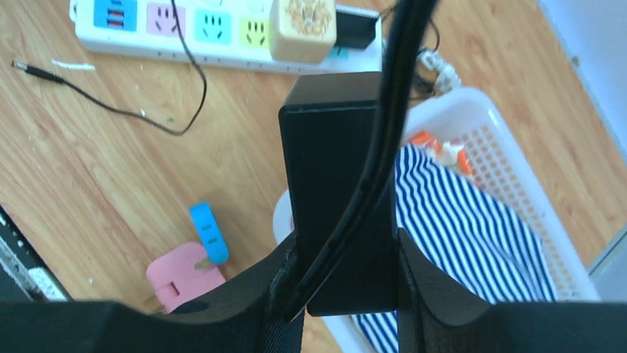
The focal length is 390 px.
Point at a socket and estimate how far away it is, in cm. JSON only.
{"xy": [212, 21], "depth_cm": 38.5}
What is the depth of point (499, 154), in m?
0.425
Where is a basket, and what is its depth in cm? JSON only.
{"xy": [457, 115], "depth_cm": 41.6}
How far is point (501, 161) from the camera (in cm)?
42.7
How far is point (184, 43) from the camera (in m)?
0.374
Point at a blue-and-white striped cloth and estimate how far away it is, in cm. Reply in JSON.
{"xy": [471, 235], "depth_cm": 42.7}
